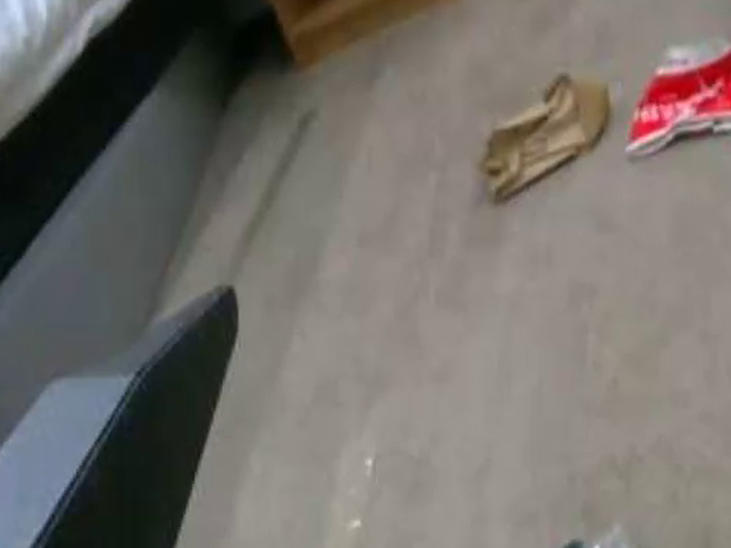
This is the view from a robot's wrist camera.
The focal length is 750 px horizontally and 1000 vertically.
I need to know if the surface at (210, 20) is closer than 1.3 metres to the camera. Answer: no
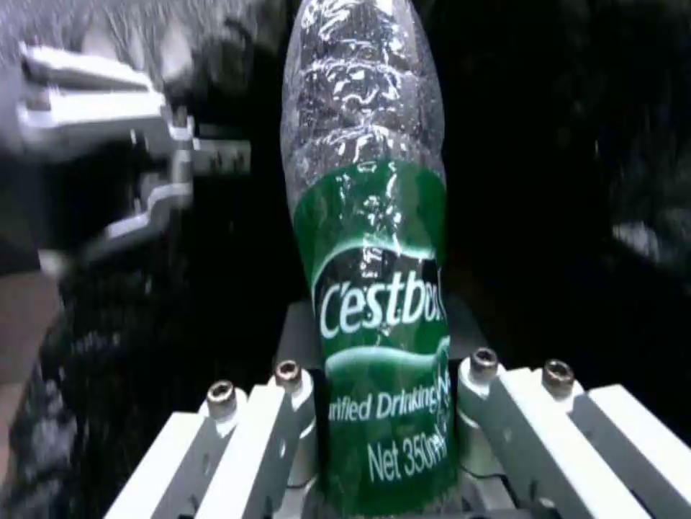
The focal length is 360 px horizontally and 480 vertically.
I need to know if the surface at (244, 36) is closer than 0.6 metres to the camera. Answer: yes
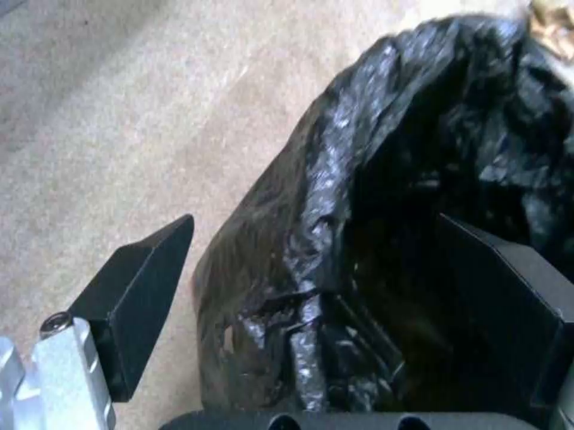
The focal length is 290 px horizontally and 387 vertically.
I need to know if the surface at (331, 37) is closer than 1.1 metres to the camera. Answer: yes
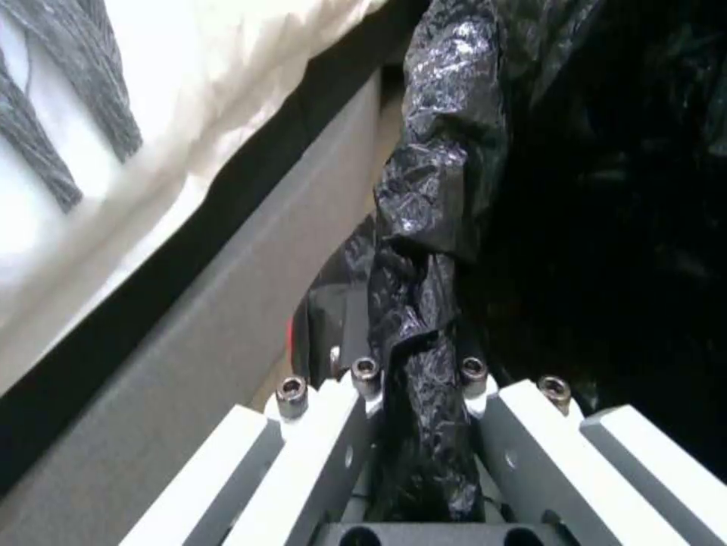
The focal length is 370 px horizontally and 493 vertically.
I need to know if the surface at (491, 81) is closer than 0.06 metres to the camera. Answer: no
